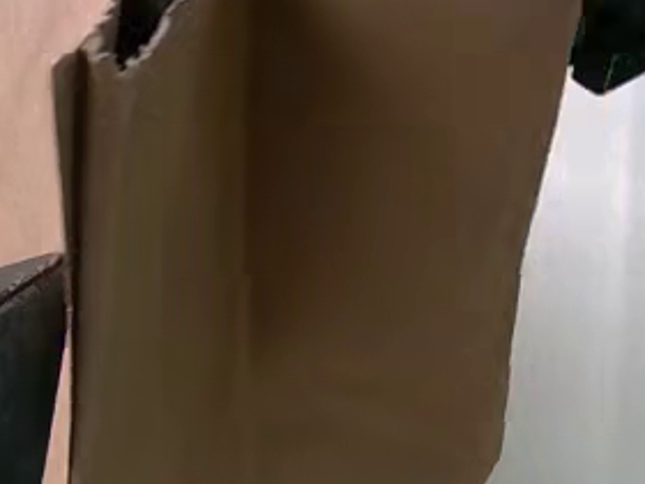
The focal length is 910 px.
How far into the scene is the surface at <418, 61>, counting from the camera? 0.102 m
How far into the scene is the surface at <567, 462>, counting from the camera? 0.244 m
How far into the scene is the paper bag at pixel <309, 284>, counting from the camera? 0.117 m
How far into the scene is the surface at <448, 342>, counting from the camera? 0.121 m
